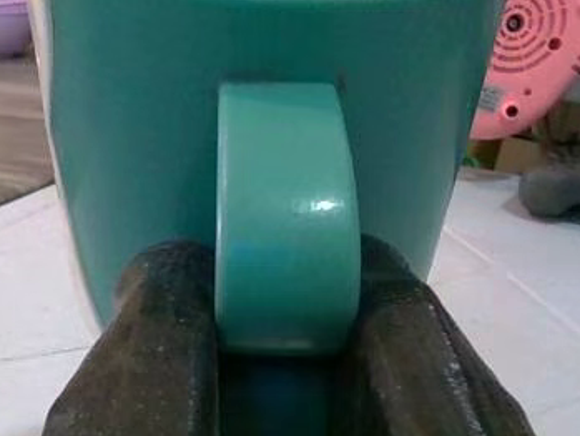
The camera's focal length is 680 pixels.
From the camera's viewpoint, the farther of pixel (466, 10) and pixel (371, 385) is pixel (466, 10).
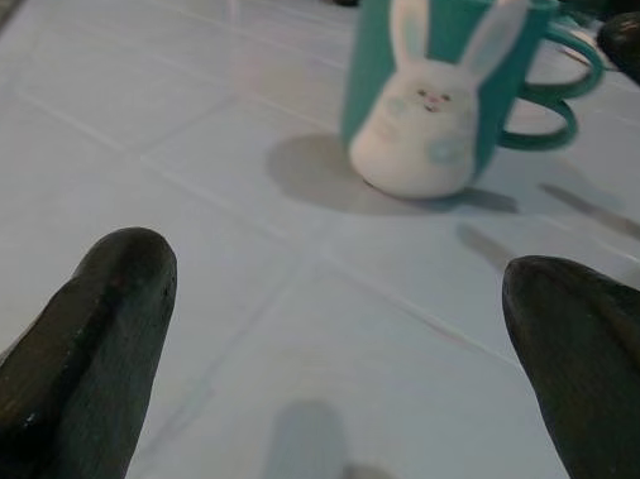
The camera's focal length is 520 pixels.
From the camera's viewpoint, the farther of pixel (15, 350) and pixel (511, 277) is pixel (511, 277).
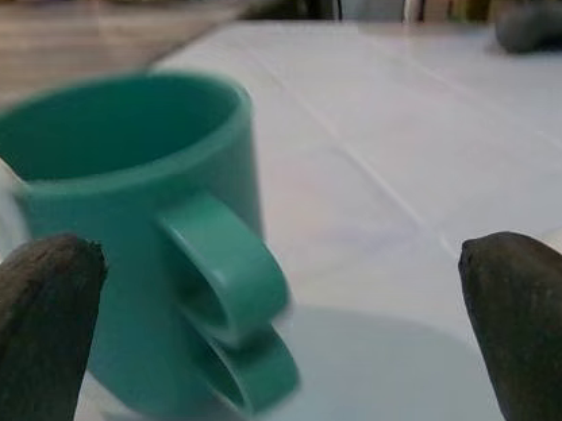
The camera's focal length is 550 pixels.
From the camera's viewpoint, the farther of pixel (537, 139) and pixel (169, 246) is pixel (537, 139).
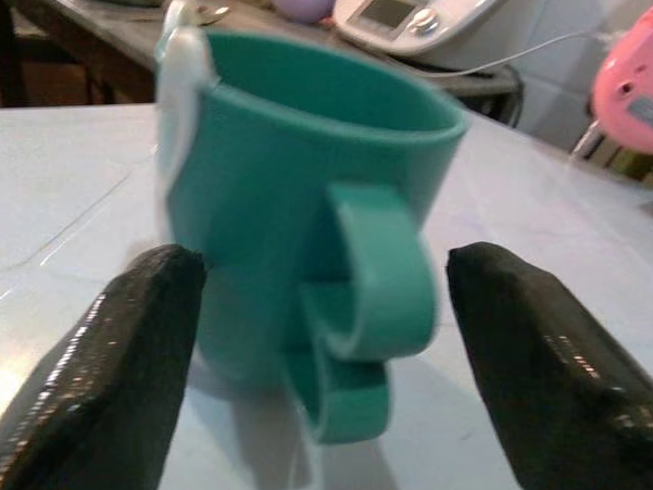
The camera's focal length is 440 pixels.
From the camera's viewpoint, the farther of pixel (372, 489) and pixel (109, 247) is pixel (109, 247).
